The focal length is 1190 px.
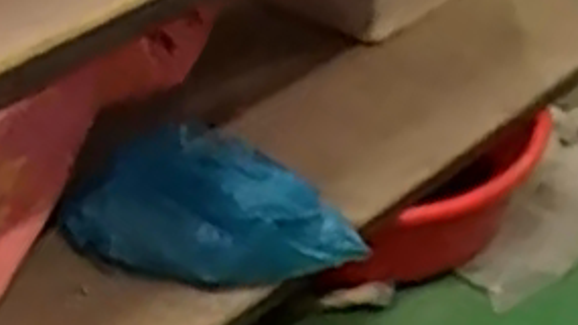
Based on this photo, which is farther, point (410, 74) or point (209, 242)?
point (410, 74)

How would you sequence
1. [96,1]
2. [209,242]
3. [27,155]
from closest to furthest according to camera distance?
[96,1] → [209,242] → [27,155]

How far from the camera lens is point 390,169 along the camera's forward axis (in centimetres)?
136.4

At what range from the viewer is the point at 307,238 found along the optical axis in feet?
3.744

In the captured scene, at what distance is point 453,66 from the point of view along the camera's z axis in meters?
1.463

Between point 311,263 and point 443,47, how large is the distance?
45.4cm

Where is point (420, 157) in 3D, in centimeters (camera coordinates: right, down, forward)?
(14.9, -0.5, 136.4)

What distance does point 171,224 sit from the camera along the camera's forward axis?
1.153 metres

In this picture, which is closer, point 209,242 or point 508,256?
point 209,242

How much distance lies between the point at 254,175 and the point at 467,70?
43.0 cm

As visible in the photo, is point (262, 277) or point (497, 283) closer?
point (262, 277)

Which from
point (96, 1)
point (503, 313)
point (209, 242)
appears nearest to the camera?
point (96, 1)

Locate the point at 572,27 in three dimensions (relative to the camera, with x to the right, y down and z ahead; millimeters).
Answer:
(343, -163, 1475)

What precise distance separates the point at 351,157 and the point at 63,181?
0.325 meters

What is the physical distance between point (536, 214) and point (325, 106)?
34.2 cm

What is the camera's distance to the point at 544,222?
1525 millimetres

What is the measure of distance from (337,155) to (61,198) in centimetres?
31.7

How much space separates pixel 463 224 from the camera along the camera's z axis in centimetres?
134.1

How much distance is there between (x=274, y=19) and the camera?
1.535 m

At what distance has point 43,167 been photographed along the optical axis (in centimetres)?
126.0

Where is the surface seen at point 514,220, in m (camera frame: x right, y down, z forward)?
(0.285, 0.074, 1.528)

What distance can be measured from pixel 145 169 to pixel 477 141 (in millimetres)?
405

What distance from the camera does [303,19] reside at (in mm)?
1544
